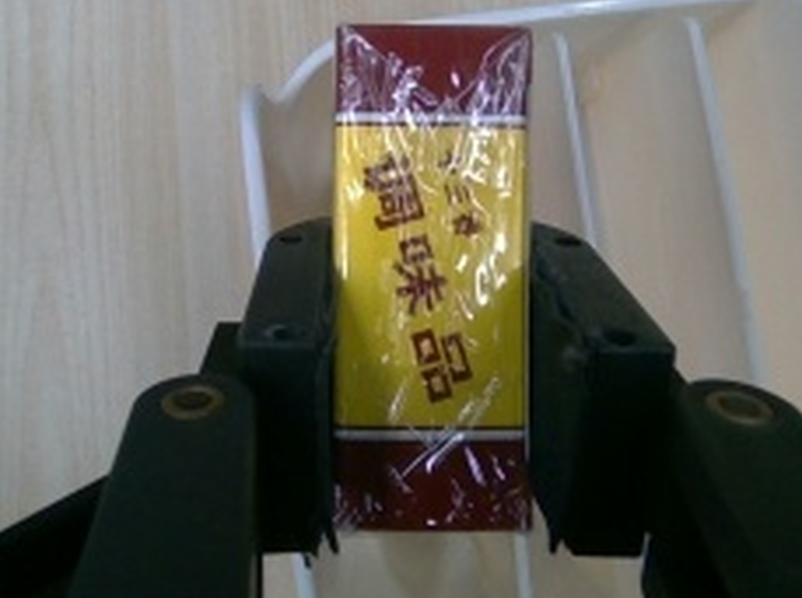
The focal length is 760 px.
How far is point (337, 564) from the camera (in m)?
0.209
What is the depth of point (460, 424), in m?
0.090
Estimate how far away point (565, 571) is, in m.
0.209
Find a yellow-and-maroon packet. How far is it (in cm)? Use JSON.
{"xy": [432, 78], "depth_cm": 9.2}
